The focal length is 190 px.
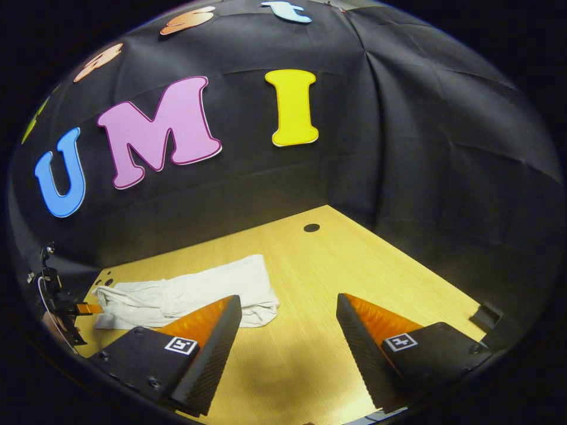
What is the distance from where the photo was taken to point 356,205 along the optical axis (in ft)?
2.49

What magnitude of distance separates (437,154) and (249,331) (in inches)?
33.14

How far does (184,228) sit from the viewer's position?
0.60 m

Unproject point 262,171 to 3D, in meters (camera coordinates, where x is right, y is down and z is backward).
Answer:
(-0.069, -0.153, -0.608)

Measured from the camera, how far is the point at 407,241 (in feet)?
2.23

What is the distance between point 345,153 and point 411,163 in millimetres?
272

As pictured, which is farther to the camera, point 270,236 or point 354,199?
point 354,199

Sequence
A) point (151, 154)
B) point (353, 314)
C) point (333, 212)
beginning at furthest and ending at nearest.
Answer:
1. point (333, 212)
2. point (151, 154)
3. point (353, 314)

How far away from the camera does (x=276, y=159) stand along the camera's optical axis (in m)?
0.60

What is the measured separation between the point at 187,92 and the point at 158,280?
649mm

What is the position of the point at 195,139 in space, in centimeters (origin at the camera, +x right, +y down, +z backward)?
(-25.4, -24.3, -46.8)

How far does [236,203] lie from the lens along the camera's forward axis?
636mm

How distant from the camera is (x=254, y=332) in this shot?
29.0 cm

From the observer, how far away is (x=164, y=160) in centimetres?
45.7

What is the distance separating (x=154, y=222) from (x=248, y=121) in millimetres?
484

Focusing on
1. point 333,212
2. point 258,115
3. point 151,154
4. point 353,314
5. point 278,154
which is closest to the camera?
point 353,314

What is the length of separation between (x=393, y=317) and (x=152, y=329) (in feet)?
1.63

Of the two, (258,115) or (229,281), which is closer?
(229,281)

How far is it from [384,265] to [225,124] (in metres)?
0.61

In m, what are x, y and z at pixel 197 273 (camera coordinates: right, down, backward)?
(-0.248, 0.196, -0.480)

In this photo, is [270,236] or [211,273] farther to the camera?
[270,236]

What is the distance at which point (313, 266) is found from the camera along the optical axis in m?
0.45

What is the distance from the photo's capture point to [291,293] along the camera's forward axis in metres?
0.38
